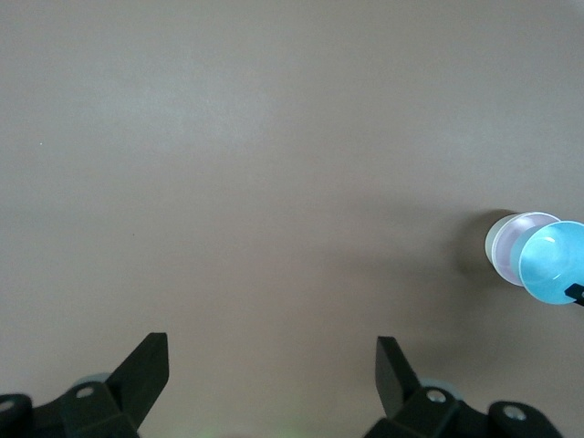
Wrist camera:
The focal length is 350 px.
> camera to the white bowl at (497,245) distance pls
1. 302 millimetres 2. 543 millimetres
2. 543 millimetres
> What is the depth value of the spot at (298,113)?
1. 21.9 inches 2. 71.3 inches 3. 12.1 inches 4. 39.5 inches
1. 21.9 inches
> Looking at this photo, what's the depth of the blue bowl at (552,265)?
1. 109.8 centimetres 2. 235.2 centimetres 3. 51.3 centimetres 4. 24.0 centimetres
3. 51.3 centimetres
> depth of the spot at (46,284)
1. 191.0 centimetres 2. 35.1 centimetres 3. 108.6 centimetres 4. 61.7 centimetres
4. 61.7 centimetres
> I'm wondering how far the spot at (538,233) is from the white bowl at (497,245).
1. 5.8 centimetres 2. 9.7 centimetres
1. 5.8 centimetres
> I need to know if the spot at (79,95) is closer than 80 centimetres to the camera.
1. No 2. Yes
2. Yes
